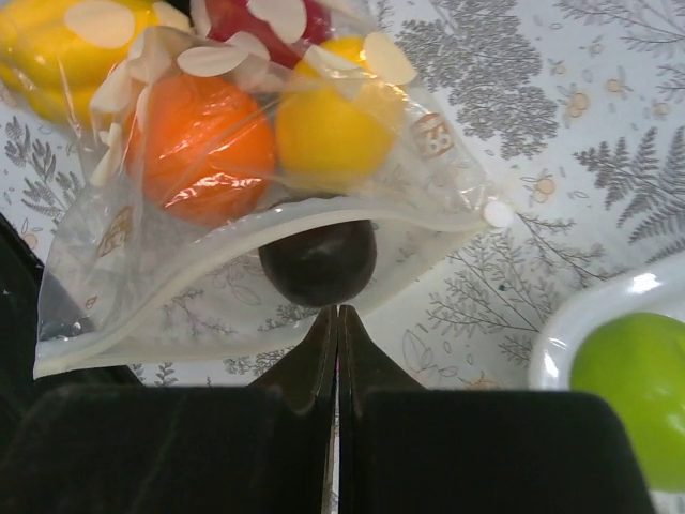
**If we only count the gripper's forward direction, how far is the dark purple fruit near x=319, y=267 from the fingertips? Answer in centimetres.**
approx. 4.8 centimetres

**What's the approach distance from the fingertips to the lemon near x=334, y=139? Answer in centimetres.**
approx. 9.3 centimetres

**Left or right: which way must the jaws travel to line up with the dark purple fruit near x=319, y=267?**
left

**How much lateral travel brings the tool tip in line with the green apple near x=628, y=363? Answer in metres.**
right: 0.113 metres

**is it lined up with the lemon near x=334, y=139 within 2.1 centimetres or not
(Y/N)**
Y

